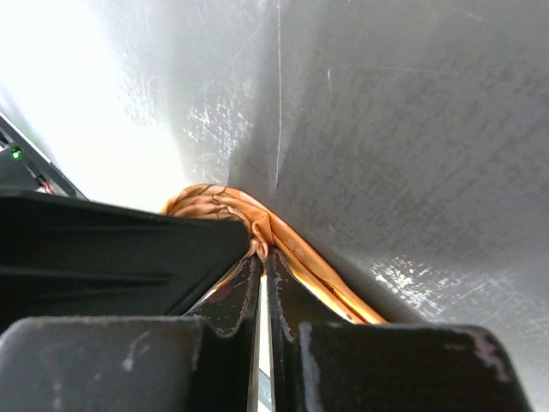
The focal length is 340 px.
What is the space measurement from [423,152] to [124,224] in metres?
0.094

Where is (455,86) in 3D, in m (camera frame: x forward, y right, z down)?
(0.063, 0.034, -0.023)

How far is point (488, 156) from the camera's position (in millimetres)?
67

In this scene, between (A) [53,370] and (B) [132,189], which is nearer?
(A) [53,370]

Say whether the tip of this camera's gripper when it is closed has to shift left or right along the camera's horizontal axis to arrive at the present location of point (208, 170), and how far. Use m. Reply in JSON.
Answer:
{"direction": "left", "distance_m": 0.026}

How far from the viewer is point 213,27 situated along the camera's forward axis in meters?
0.095

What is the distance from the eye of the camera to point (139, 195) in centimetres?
24.2

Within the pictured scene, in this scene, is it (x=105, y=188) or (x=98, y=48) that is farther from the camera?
(x=105, y=188)

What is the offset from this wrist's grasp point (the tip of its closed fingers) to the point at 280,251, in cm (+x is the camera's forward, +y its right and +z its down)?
(-1.4, 0.6, -0.3)

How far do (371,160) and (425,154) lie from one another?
0.047 feet

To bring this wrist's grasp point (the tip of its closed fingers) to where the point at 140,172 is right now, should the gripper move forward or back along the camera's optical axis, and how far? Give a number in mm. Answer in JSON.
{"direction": "forward", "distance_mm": 61}

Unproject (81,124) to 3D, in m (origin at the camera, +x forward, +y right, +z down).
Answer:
(0.230, -0.133, -0.059)

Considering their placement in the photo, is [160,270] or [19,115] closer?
[160,270]

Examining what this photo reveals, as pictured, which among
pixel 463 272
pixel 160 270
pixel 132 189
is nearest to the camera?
pixel 463 272

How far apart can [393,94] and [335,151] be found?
2.4 cm

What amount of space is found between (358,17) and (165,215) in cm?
8.7

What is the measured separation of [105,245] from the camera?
4.20 inches

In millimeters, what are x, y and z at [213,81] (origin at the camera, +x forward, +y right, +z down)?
(109, -20, -41)

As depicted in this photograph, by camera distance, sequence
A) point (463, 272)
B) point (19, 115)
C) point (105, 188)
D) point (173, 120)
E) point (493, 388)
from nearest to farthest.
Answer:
point (493, 388)
point (463, 272)
point (173, 120)
point (105, 188)
point (19, 115)

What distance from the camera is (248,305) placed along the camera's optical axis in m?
0.085

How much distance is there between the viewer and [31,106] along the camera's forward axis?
0.965 ft

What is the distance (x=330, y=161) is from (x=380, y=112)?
0.076ft

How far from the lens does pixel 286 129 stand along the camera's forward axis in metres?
0.100

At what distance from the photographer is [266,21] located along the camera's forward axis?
0.082 meters

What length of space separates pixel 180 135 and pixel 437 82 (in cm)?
10.9

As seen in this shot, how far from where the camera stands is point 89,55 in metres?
0.157

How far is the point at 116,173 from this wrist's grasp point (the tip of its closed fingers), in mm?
157
